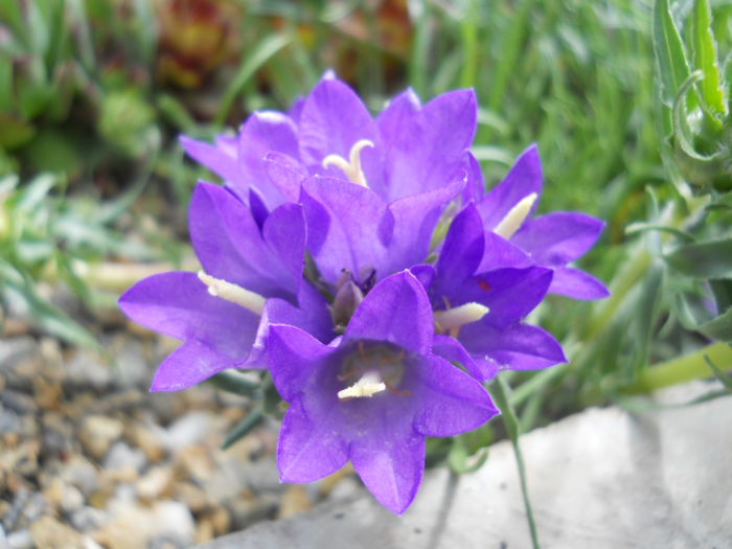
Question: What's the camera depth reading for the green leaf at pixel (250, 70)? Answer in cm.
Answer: 29.0 cm

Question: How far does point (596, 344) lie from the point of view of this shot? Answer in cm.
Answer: 25.1 cm

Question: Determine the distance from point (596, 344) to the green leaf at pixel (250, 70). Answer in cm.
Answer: 10.5 cm

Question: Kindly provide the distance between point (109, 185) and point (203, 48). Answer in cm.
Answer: 4.3 cm

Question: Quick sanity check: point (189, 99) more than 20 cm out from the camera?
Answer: yes

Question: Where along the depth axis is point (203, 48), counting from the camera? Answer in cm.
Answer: 31.9 cm

